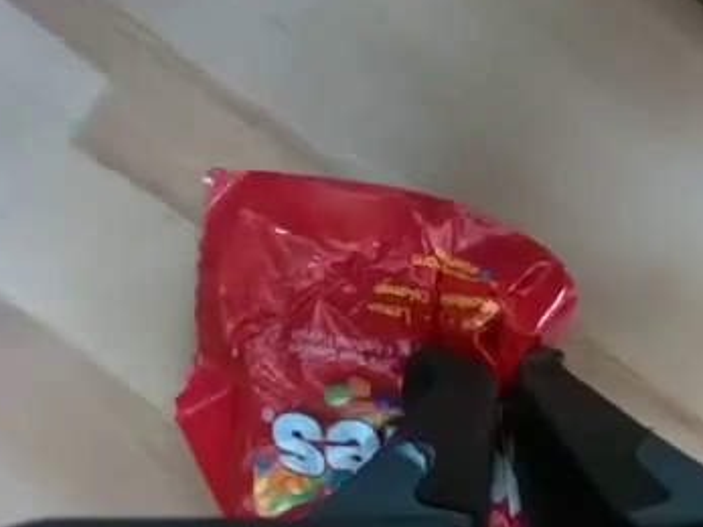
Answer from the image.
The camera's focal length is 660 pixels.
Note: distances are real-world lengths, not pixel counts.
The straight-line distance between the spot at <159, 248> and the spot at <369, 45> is 0.053 m.
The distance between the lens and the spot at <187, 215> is 0.126 m.
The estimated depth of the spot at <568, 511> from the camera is 0.072 m.
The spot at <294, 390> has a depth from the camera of 0.112 m.
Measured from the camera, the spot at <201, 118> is 0.124 m away.
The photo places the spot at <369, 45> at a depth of 0.118 m.
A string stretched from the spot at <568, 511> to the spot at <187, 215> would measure 0.085 m.
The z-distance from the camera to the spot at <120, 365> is 0.130 m.
